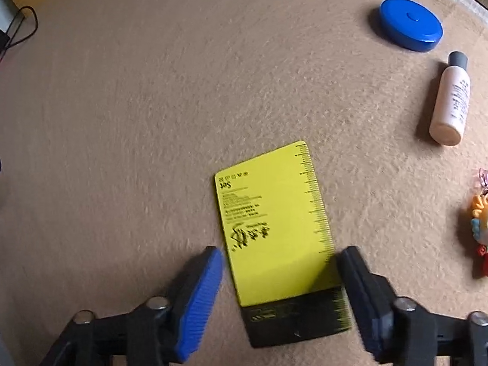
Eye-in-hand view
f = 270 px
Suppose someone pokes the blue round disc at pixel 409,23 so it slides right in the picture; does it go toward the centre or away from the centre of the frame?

away from the centre

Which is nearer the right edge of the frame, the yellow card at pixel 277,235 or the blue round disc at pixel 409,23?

the blue round disc

